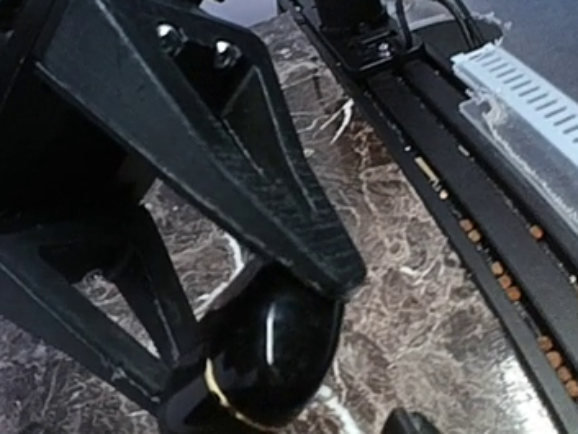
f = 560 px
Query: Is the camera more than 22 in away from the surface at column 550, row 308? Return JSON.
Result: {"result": false}
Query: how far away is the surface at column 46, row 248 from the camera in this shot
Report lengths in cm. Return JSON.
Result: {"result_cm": 13.2}
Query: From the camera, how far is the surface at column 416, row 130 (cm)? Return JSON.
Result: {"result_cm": 37.4}
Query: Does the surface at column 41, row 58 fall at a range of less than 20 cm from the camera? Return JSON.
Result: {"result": true}
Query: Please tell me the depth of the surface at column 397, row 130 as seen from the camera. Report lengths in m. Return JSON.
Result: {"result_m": 0.394}
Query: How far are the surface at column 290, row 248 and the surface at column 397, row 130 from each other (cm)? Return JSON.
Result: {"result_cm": 31.0}
